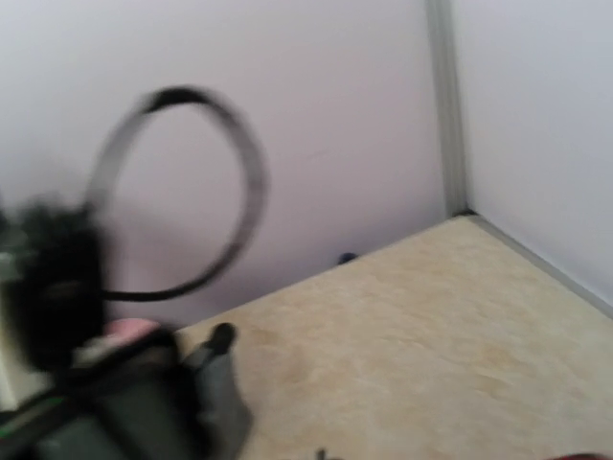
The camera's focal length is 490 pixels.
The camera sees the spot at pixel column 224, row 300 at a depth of 826 mm.
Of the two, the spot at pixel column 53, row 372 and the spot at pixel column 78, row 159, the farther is the spot at pixel column 78, row 159.
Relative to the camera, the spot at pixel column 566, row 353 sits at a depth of 538 mm.
